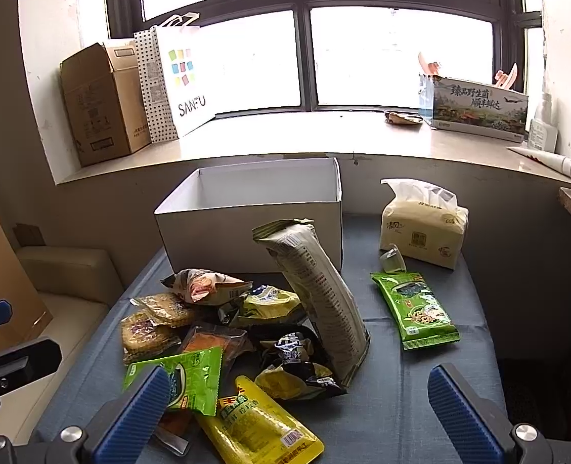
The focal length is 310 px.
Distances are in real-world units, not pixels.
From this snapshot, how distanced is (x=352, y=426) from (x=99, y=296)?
36.71 inches

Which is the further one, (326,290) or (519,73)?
(519,73)

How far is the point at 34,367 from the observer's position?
0.338 ft

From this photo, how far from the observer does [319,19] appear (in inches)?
36.60

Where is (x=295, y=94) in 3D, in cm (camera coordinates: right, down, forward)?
(3.5, -52.8, 110.8)

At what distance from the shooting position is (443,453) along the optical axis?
21.6cm

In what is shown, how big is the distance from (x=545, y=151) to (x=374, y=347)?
704 mm

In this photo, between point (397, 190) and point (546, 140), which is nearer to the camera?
point (397, 190)

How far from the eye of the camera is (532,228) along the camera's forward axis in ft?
1.75

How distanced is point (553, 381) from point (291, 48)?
1.52 metres

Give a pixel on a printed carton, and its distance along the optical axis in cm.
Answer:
(478,102), 70.5 cm

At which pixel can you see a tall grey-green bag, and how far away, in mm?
(319, 293), 296 mm

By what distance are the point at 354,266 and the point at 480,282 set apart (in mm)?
393

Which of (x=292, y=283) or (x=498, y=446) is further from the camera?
(x=292, y=283)

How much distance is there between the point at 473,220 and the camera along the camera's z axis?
0.58m

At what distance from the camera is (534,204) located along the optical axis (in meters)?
0.51

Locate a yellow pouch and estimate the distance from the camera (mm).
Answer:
(263, 437), 246 mm

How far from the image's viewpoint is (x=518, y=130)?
701 mm

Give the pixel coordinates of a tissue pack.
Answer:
(423, 228)

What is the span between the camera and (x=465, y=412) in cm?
7.1

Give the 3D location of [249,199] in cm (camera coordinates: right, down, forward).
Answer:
(-7.5, -6.9, 65.2)
